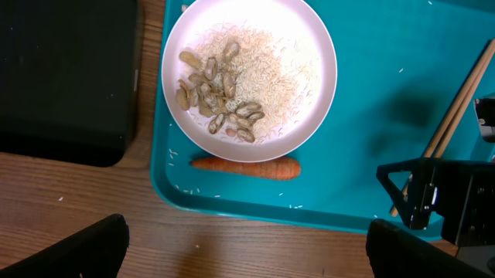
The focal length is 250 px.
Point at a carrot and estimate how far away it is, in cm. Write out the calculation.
Position in the image: (281, 169)
Edges: (196, 168), (300, 169)
Size in pixels = √((300 - 196)² + (169 - 168)²) = 104 px
True size ≈ 12.1 cm
Depth = focal length · true size / size in pixels = 250 · 12.1 / 104 = 29.1 cm
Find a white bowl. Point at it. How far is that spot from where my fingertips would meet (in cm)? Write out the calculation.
Where the fingertips would meet: at (245, 228), depth ≈ 9.5 cm
White bowl: at (296, 22), depth ≈ 26.8 cm
Ahead = object depth - fingertip depth = 26.8 - 9.5 = 17.3 cm
Right of the fingertips ≈ 5.3 cm
Down from the fingertips ≈ -16.0 cm
Total distance = √(ahead² + right² + down²) = √(17.3² + 5.3² + (-16.0)²) = 24.2 cm
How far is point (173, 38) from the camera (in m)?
0.26
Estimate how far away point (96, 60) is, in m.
0.27
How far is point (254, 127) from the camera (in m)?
0.29
